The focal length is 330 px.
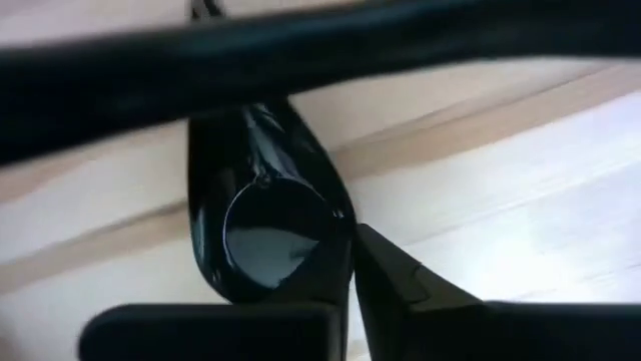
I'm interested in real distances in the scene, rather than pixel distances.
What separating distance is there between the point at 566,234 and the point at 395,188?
0.240 ft

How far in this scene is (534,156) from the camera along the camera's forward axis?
0.355 ft

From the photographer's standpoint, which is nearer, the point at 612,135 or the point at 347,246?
the point at 347,246

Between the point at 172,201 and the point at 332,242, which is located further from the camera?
the point at 172,201

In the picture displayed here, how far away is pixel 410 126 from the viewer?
0.10m

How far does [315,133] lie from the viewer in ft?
0.34

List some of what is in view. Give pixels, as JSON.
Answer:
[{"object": "black frame rail", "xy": [299, 60]}, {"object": "glossy black teardrop mini plate", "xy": [262, 226]}]

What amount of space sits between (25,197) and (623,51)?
19.6cm

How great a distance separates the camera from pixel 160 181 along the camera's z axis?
0.11 m

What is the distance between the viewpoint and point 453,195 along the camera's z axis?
0.11 meters

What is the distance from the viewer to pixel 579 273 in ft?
0.43

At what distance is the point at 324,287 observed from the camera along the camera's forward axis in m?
0.06

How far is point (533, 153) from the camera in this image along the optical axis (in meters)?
0.11

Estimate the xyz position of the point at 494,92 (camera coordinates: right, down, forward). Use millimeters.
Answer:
(53, -28, 99)

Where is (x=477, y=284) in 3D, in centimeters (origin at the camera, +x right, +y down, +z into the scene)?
(6.1, 4.0, 12.8)

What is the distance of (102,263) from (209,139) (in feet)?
0.20

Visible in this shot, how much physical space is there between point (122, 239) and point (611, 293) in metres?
0.20
